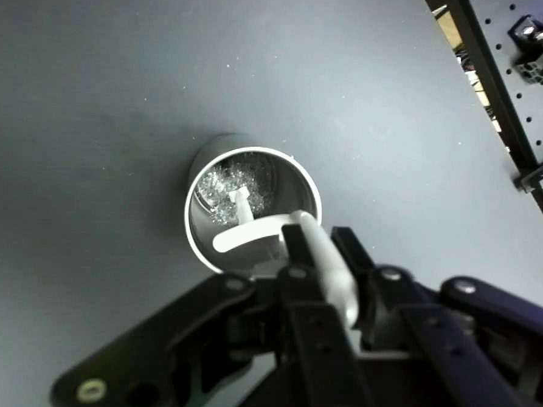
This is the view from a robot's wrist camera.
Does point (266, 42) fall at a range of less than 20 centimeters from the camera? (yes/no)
No.

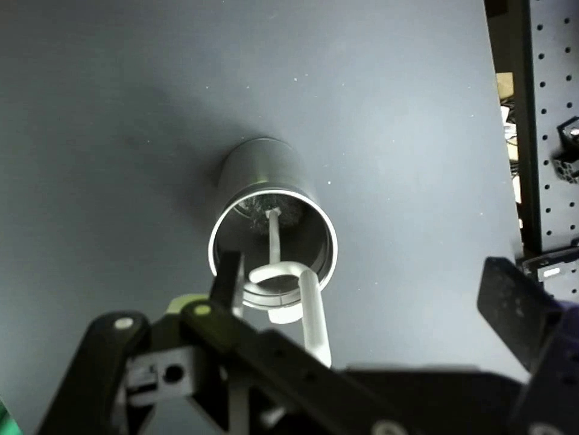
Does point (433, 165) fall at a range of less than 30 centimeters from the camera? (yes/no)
No.

